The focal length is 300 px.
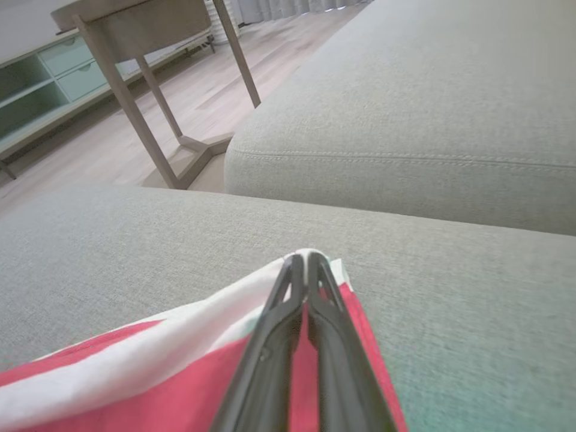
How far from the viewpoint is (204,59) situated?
2729 mm

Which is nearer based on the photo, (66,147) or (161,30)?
(161,30)

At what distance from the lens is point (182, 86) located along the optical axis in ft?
7.25

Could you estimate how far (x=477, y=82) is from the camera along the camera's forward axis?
0.35 m

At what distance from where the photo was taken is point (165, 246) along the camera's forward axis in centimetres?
24.0

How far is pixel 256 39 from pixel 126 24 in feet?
7.70

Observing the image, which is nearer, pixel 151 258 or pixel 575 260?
pixel 575 260

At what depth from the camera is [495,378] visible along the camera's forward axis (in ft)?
0.36

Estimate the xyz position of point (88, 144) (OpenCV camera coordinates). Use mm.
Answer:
(-1152, -409, 1775)

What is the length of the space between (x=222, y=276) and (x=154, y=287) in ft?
0.16

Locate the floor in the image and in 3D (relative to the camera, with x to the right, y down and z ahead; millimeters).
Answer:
[67,162], at (-1190, -288, 1651)

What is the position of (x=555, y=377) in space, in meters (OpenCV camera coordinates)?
(0.106, 0.064, 0.104)

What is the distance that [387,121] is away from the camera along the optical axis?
1.154 ft

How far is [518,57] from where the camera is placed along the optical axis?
0.38 m

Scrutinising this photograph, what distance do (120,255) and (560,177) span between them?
39.7 cm

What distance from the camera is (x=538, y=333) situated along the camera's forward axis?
11.9 centimetres

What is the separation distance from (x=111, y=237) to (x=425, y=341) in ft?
0.88

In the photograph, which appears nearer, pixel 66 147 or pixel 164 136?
pixel 164 136
